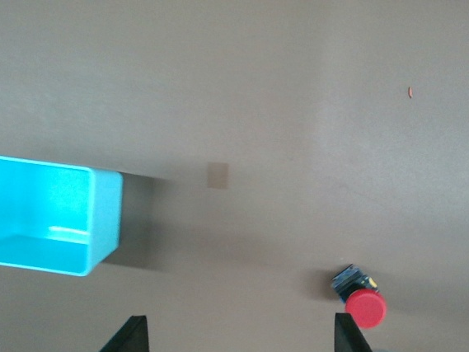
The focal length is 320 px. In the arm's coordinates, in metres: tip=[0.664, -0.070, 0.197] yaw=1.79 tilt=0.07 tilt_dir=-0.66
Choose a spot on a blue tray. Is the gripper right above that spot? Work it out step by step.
Blue tray: at (55, 217)
Going straight down, the gripper lands at: (263, 231)
Offset right in the image ≈ -0.248 m
Offset up in the image ≈ 0.021 m
Image right, in the arm's axes = (cos(yaw), sin(yaw)) = (cos(1.79), sin(1.79)) = (-0.217, 0.976)
Image up, in the arm's axes = (-sin(yaw), cos(yaw)) = (-0.976, -0.217)
Move = offset right · image right + offset up · image up = -0.248 · (-0.217, 0.976) + 0.021 · (-0.976, -0.217) = (0.033, -0.247) m
New position = tip + move = (0.664, -0.070) + (0.033, -0.247) = (0.697, -0.317) m
Distance to move = √(0.033² + (-0.247)²) = 0.249 m
Lined up (within 0.02 m)? 0.249 ≥ 0.02, so no
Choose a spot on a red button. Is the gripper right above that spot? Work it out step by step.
Red button: at (364, 307)
Going straight down, the gripper lands at: (263, 231)
Offset right in the image ≈ 0.097 m
Offset up in the image ≈ -0.055 m
Image right, in the arm's axes = (cos(yaw), sin(yaw)) = (cos(1.79), sin(1.79)) = (-0.217, 0.976)
Image up, in the arm's axes = (-sin(yaw), cos(yaw)) = (-0.976, -0.217)
Move = offset right · image right + offset up · image up = 0.097 · (-0.217, 0.976) + (-0.055) · (-0.976, -0.217) = (0.033, 0.107) m
New position = tip + move = (0.664, -0.070) + (0.033, 0.107) = (0.697, 0.037) m
Distance to move = √(0.033² + 0.107²) = 0.112 m
Lined up (within 0.02 m)? 0.112 ≥ 0.02, so no
